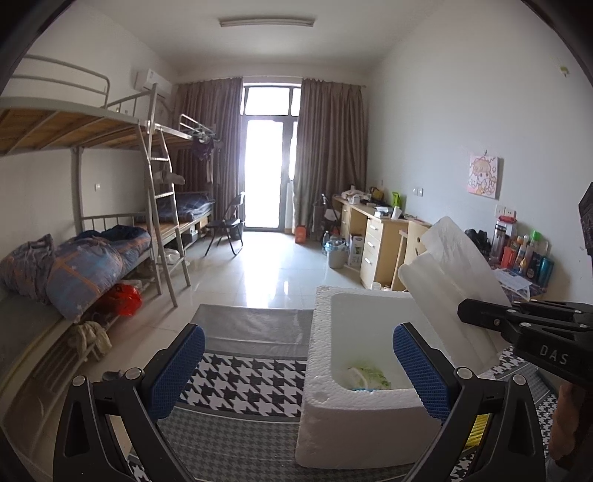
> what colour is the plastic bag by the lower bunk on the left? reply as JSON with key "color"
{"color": "red"}
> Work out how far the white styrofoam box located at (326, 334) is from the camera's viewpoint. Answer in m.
Roughly 0.20 metres from the viewpoint.
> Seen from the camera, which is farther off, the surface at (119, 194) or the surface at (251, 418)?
The surface at (119, 194) is farther.
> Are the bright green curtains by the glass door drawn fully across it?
The curtains are brown-grey, not bright green, and they're pulled open to the sides.
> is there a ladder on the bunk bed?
Yes, there is.
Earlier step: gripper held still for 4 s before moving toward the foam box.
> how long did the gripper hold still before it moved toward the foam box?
It held still for 4 s.
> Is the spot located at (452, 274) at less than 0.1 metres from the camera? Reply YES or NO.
NO
